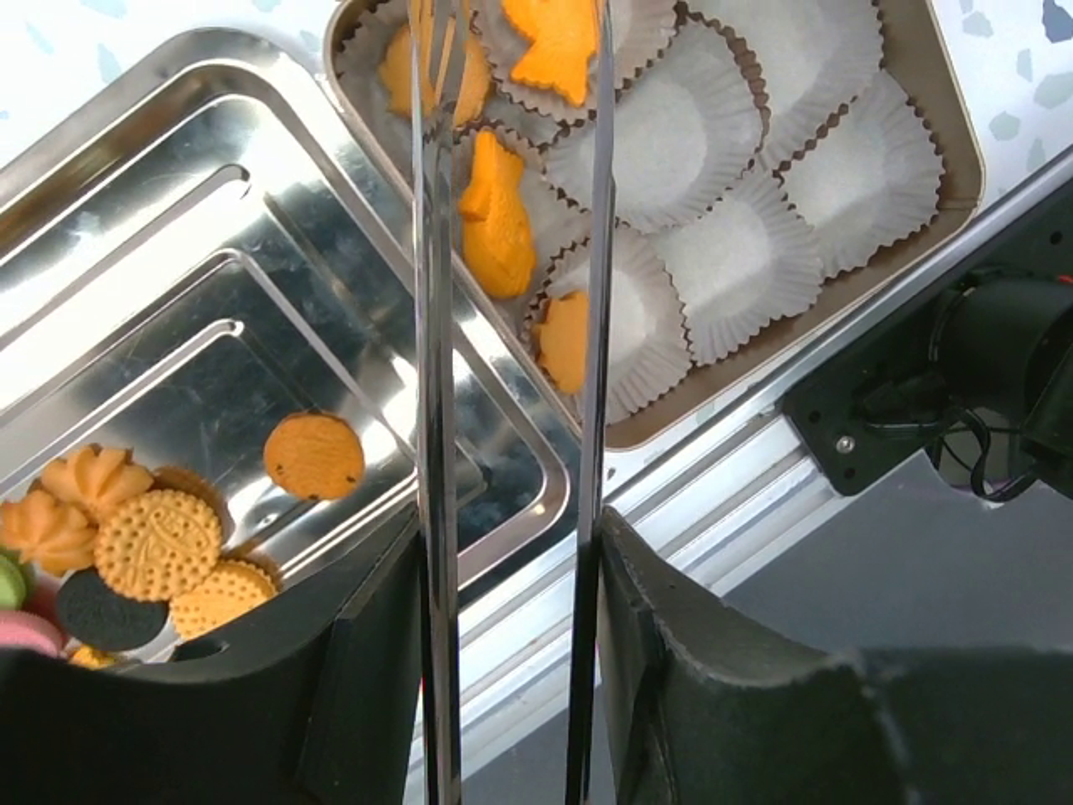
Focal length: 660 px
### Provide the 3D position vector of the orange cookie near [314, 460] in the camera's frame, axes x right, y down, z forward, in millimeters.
[-104, 23, 291]

